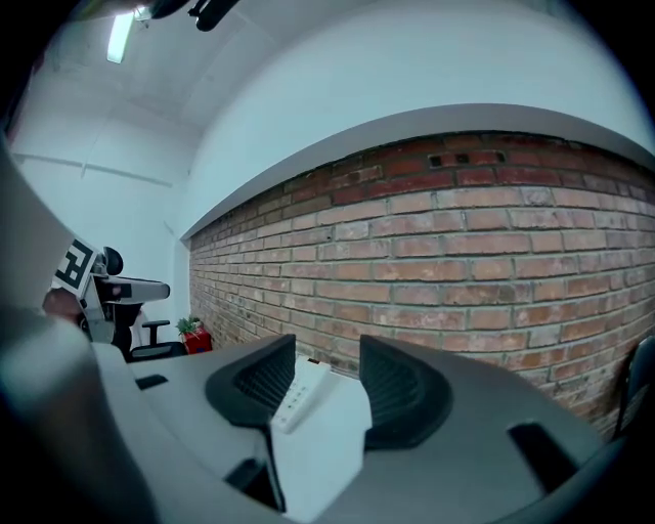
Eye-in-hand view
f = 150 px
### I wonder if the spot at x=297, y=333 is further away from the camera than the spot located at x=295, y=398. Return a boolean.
true

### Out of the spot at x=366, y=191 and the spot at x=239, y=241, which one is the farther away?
the spot at x=239, y=241

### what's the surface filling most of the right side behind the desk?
a brick wall

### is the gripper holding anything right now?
nothing, it's empty

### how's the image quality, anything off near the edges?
It's a fisheye view with dark corners, and the lower left edge is blurry.

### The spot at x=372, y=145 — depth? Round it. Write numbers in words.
thirty-six centimetres

